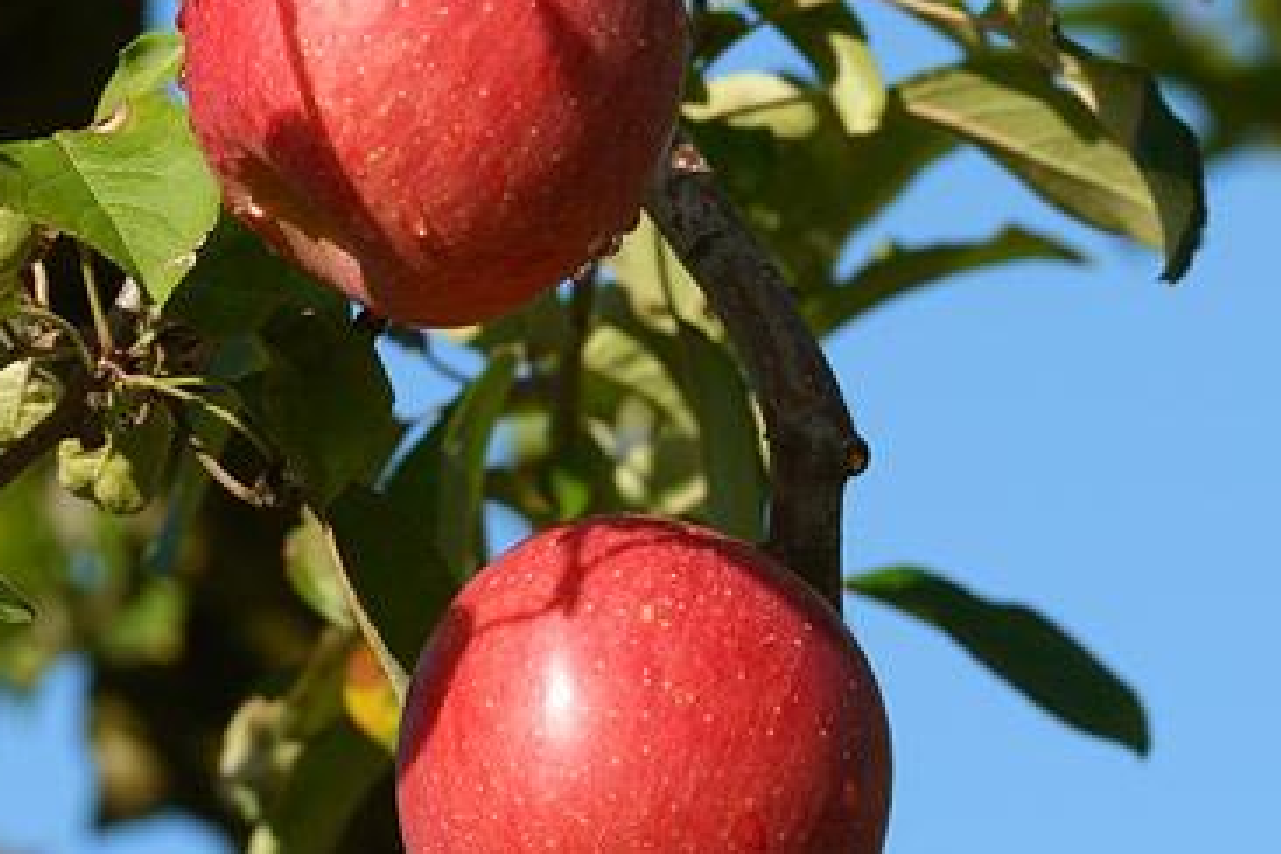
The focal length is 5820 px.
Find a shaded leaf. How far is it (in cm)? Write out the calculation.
Location: (1020, 652)
Edge pixels: (869, 568), (1149, 729)
Apparent span = sqrt((1149 - 869)^2 + (729 - 568)^2) = 323 px
Real span: about 5.6 cm
Depth = focal length * real span / apparent span = 5820 * 5.6 / 323 = 100.9 cm
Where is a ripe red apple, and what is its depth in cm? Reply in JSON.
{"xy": [642, 789], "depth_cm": 80.4}
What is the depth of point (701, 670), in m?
0.81
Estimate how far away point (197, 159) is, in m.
0.81
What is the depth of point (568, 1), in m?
0.78
